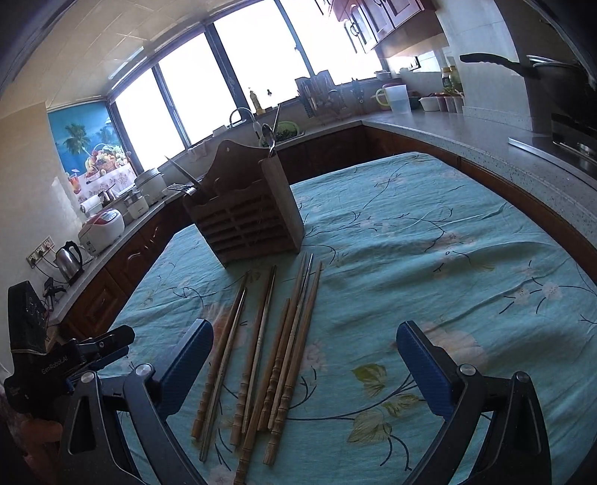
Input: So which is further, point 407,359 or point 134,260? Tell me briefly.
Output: Point 134,260.
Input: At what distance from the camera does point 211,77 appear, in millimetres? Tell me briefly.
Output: Somewhere near 1486 mm.
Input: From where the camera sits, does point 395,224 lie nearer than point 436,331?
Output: nope
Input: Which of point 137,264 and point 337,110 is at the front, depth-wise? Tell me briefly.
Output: It's point 137,264.
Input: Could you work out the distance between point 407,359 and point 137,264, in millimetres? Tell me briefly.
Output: It comes to 1426 mm.
